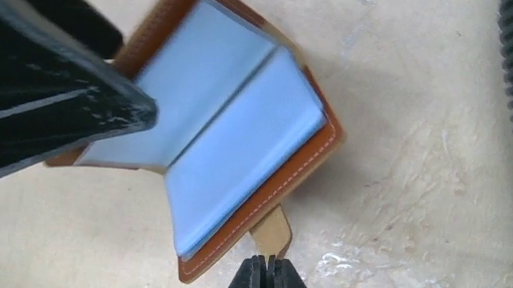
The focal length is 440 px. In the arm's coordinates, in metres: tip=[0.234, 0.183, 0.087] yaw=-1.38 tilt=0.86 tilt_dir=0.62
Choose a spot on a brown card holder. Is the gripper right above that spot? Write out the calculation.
Brown card holder: at (259, 216)
Going straight down, the gripper lands at: (336, 218)
Offset right in the image ≈ -0.017 m
Offset up in the image ≈ 0.006 m
Image right, in the arm's axes = (cos(yaw), sin(yaw)) = (cos(-1.38), sin(-1.38)) = (0.190, -0.982)
Image up, in the arm's axes = (-sin(yaw), cos(yaw)) = (0.982, 0.190)
Move = offset right × image right + offset up × image up = -0.017 × (0.190, -0.982) + 0.006 × (0.982, 0.190) = (0.003, 0.018) m
Target = tip + move = (0.234, 0.183) + (0.003, 0.018) = (0.237, 0.201) m
Length of the move = √(0.003² + 0.018²) = 0.018 m
Lined up (within 0.02 m)? 0.018 < 0.02, so yes
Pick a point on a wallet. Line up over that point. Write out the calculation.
Wallet: at (247, 130)
Going straight down, the gripper lands at: (336, 218)
Offset right in the image ≈ -0.029 m
Offset up in the image ≈ 0.042 m
Image right, in the arm's axes = (cos(yaw), sin(yaw)) = (cos(-1.38), sin(-1.38)) = (0.190, -0.982)
Image up, in the arm's axes = (-sin(yaw), cos(yaw)) = (0.982, 0.190)
Move = offset right × image right + offset up × image up = -0.029 × (0.190, -0.982) + 0.042 × (0.982, 0.190) = (0.036, 0.036) m
Target = tip + move = (0.234, 0.183) + (0.036, 0.036) = (0.270, 0.219) m
Length of the move = √(0.036² + 0.036²) = 0.051 m
Already lined up (within 0.02 m)? 0.051 ≥ 0.02, so no
